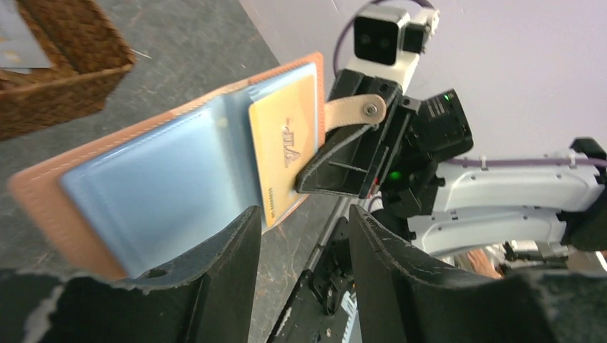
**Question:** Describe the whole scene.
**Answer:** A tan folding item with a light blue lining lies open, with a yellow card-like piece in it, and a black and white robot gripper is at its edge. A brown box sits in the upper left on a dark speckled surface. Two dark gripper fingers reach in from the bottom, and a pale surface is in the background.

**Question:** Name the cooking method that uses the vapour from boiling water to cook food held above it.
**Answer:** Steaming

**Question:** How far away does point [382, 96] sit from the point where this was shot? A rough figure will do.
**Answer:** About 244 mm.

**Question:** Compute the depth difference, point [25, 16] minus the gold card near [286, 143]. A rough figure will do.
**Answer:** About 113 mm.

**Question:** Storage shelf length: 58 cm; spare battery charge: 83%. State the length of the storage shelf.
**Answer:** 58 cm

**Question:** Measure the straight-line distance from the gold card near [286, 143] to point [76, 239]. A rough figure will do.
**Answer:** About 111 mm.

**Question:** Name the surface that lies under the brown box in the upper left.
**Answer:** A dark speckled surface

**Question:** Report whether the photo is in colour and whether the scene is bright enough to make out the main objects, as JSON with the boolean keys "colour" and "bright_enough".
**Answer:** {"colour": true, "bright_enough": true}

